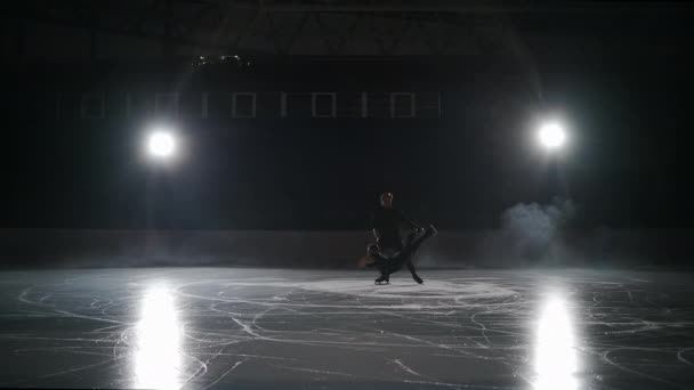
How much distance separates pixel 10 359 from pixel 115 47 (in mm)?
19924

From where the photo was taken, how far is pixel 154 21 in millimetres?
22328

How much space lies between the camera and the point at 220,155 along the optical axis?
819 inches

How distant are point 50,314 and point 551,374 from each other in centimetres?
660

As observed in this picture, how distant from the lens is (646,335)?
258 inches

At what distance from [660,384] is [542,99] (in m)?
17.2

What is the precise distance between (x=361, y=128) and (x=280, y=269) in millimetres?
6604

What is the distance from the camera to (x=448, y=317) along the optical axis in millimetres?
7809

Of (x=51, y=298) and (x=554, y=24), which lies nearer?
(x=51, y=298)

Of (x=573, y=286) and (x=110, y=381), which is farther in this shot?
(x=573, y=286)

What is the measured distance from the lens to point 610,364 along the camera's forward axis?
5141 millimetres

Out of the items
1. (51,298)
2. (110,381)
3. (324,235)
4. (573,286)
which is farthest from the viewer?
(324,235)

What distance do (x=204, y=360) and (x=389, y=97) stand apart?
55.1 ft

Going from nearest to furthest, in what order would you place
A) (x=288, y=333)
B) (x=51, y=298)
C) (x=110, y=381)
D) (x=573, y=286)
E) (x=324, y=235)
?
(x=110, y=381)
(x=288, y=333)
(x=51, y=298)
(x=573, y=286)
(x=324, y=235)

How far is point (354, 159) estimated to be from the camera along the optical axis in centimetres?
2080

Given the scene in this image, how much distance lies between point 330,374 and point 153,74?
62.2ft

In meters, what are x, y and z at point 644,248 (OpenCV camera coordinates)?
(9.26, 1.65, 18.38)

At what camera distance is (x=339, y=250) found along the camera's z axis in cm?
1831

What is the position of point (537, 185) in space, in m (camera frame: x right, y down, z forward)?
(6.47, -0.33, 20.09)

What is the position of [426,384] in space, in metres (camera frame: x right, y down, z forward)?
(0.60, 1.44, 4.48)

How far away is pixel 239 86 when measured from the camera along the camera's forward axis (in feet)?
69.6

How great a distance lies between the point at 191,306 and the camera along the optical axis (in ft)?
29.2

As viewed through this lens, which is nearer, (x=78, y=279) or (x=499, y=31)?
(x=78, y=279)
